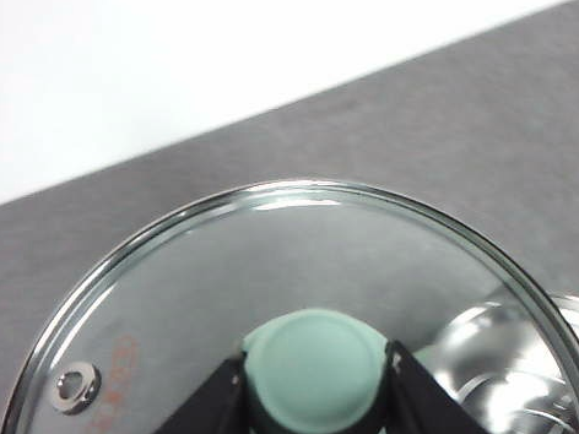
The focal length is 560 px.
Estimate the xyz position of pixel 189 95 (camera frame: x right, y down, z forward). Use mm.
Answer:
(-95, -117, 543)

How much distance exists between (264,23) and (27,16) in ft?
0.648

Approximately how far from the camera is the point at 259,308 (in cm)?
17.0

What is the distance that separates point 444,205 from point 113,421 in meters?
0.419

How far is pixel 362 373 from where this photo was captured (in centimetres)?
10.9

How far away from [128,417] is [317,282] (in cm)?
6.6

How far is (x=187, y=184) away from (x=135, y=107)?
84mm

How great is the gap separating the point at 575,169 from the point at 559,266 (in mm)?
118

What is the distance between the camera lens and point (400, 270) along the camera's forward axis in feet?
0.577

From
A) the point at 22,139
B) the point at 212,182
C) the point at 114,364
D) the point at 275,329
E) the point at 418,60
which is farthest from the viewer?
the point at 418,60

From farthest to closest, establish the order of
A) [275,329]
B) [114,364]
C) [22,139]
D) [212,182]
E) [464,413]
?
[212,182] > [22,139] > [114,364] > [275,329] > [464,413]

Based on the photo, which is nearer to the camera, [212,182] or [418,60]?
[212,182]

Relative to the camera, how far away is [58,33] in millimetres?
442

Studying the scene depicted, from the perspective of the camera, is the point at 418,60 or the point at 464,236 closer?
the point at 464,236

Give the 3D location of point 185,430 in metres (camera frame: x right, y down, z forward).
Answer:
(-0.016, 0.033, 0.086)

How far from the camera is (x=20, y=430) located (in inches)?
5.82

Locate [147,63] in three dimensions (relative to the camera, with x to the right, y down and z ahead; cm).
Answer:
(-12.3, -13.4, 49.6)

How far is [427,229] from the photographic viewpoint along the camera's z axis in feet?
0.587

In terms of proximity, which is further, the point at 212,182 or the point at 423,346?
the point at 212,182

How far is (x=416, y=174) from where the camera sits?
0.540 metres

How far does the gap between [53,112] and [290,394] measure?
1.476ft

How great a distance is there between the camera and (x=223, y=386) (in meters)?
0.100

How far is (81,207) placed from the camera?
21.05 inches
